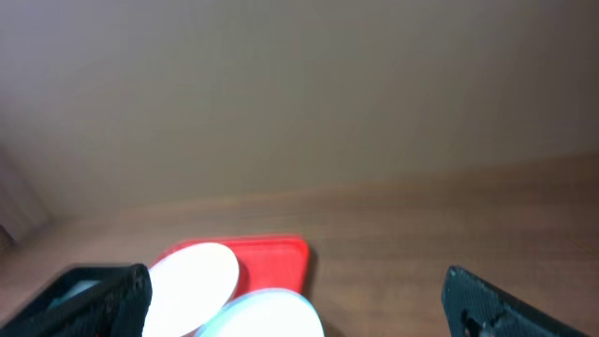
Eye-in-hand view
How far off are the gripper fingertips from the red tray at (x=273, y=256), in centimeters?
43.8 cm

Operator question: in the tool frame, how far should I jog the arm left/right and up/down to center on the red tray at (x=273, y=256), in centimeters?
left: 4.1 cm and down: 28.1 cm

